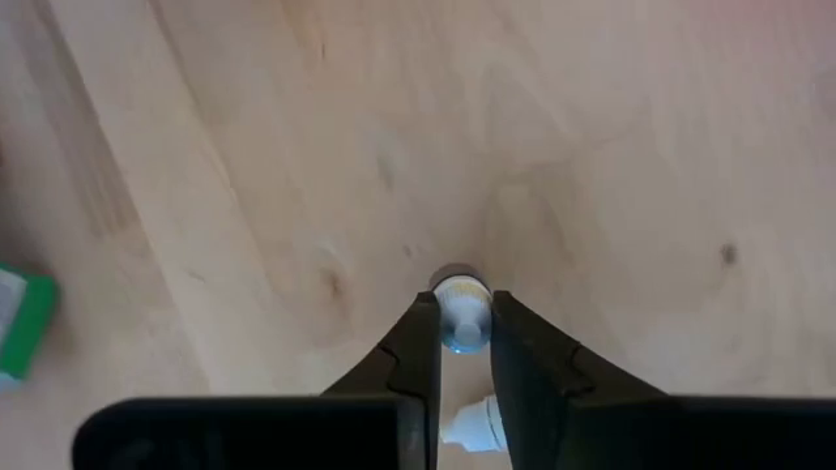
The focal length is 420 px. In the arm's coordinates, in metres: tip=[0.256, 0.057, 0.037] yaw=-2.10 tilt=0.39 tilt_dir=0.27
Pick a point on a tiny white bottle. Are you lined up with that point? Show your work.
Tiny white bottle: pixel (460, 313)
Spot straight below the gripper: (460, 308)
Error right in the picture ≈ 0.002 m
Error up in the picture ≈ 0.001 m
Picture right, in the arm's axes = (cos(yaw), sin(yaw)) = (cos(-2.10), sin(-2.10)) = (-0.505, -0.863)
Picture up, in the arm's axes = (-sin(yaw), cos(yaw)) = (0.863, -0.505)
Move = error right * picture right + error up * picture up = 0.002 * (-0.505, -0.863) + 0.001 * (0.863, -0.505) = (0.000, -0.002) m
Goal = tip + move = (0.256, 0.057) + (0.000, -0.002) = (0.256, 0.055) m
Length of the move = sqrt(0.000^2 + (-0.002)^2) = 0.002 m
Lined up (within 0.02 m)? 0.002 < 0.02, so yes
